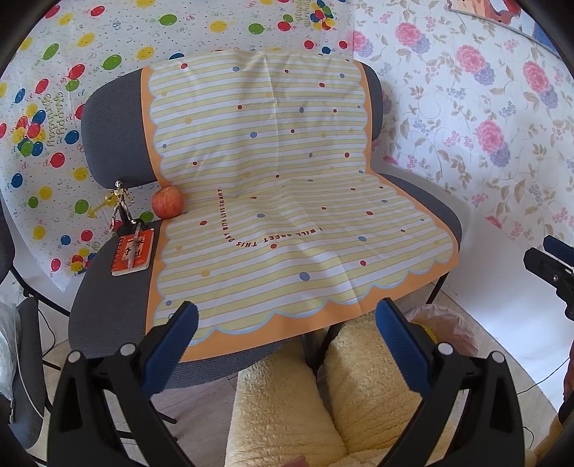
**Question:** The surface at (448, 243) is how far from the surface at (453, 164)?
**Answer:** 44.2 centimetres

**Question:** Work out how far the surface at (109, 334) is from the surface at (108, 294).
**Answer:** 8.1 centimetres

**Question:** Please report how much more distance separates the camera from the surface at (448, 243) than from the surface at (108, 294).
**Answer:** 9.8 centimetres

